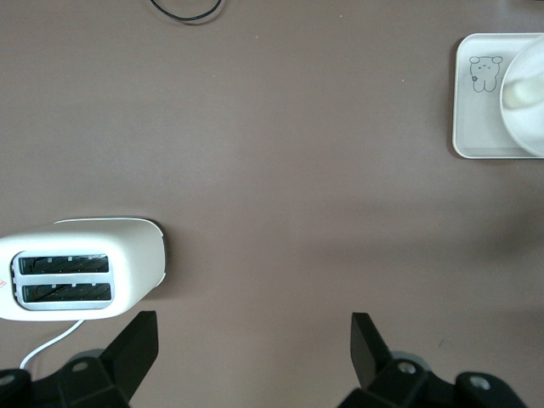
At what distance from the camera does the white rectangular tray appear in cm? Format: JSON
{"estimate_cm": 60.4}
